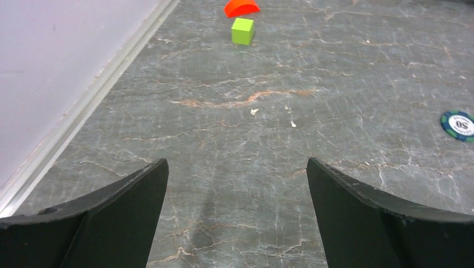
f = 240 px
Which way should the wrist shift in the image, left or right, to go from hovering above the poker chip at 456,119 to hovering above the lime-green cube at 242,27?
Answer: left
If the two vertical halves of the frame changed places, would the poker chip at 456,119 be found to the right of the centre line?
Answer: no
